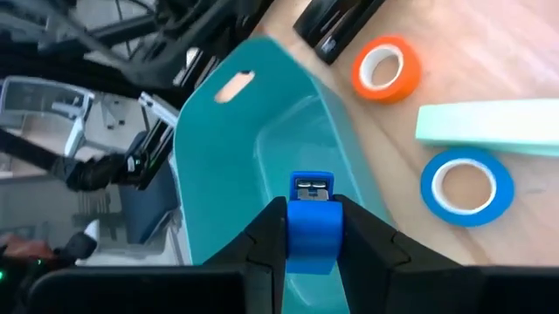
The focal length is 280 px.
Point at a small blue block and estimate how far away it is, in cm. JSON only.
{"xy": [310, 221], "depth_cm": 8.6}
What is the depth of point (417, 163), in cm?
26.5
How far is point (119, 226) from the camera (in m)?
1.422
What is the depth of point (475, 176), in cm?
23.3
